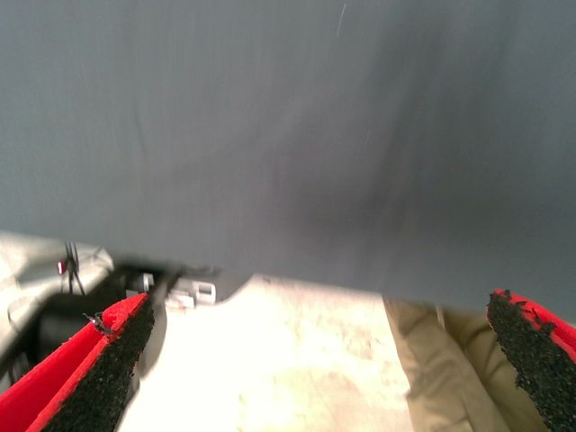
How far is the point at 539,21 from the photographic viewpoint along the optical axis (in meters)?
0.151

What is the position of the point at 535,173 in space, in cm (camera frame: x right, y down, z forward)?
(13.2, -2.1, 18.7)

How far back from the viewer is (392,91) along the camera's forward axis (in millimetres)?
170

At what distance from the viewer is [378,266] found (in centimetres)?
22.8

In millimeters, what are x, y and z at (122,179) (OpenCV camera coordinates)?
(-102, -19, 205)

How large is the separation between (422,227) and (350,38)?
4.56 inches

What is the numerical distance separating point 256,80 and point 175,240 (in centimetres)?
12.0

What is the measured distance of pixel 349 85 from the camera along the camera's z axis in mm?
169

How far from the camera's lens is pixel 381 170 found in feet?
0.628

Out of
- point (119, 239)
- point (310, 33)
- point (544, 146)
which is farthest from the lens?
point (119, 239)

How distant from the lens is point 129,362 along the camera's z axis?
80 millimetres

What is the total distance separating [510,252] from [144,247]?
24.0 cm

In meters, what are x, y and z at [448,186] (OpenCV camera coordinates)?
(0.088, -0.014, 0.196)

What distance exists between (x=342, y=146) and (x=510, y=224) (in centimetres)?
11.4

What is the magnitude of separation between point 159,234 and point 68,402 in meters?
0.177

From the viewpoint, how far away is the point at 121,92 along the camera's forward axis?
0.580 feet

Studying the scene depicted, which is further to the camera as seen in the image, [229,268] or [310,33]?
[229,268]

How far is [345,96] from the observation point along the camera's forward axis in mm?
172

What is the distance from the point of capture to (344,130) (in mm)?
182

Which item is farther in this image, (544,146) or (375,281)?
(375,281)

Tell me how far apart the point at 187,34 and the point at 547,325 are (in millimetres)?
173

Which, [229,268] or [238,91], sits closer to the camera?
[238,91]

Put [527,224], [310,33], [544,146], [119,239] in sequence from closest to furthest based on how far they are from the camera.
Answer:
[310,33]
[544,146]
[527,224]
[119,239]
